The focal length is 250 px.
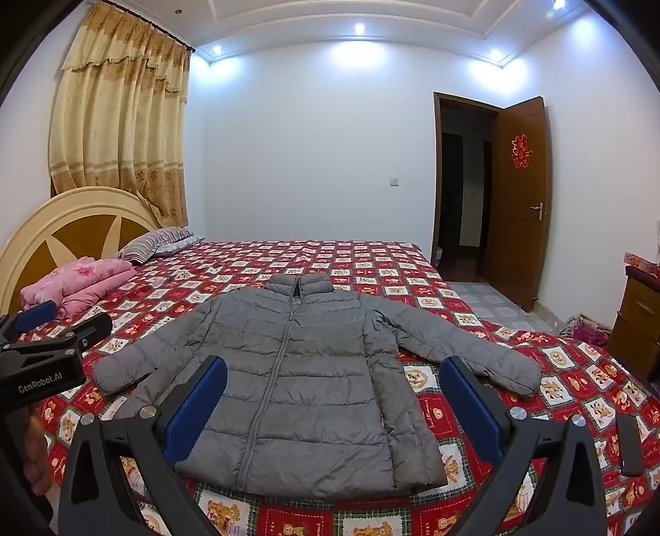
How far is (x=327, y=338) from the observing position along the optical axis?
53.0 centimetres

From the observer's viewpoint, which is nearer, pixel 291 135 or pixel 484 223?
pixel 291 135

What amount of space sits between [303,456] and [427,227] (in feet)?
8.271

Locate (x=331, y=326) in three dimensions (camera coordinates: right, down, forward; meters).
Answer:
(-0.004, 0.095, 0.574)

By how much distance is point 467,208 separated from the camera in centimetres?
376.6

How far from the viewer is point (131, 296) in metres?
0.755

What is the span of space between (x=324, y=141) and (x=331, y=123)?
0.198 meters

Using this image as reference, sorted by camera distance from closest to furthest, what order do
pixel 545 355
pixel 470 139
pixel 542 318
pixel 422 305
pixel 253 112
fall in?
pixel 545 355 < pixel 422 305 < pixel 542 318 < pixel 253 112 < pixel 470 139

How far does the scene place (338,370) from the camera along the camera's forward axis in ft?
1.418

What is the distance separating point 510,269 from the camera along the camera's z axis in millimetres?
2196

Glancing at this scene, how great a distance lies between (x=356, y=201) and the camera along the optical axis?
2392 mm

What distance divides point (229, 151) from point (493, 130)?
116.02 inches

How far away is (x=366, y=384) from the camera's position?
40.0cm

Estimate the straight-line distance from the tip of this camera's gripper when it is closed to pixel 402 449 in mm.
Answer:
239

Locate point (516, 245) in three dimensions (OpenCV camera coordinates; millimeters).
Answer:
(1852, -396, 2048)

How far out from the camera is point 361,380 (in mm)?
406

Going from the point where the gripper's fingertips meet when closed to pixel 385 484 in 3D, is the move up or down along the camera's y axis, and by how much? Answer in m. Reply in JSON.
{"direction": "down", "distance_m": 0.197}

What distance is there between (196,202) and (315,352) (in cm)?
246.6

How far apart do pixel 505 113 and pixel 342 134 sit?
180.3cm

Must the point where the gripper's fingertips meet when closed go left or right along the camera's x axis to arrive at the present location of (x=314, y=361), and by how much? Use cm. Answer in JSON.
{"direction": "left", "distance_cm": 3.5}

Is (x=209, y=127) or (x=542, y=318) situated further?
(x=209, y=127)

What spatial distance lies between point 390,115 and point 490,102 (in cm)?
124.4

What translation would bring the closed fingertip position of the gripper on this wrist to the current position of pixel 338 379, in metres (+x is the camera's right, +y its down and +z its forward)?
(0.008, 0.125, 0.285)

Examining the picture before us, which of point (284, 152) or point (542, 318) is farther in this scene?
point (284, 152)

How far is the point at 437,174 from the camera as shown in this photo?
2239 millimetres

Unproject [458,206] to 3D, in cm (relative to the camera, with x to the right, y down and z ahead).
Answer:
(209.0, -129.0, 371.5)

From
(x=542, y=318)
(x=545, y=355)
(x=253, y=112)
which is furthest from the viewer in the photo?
(x=253, y=112)
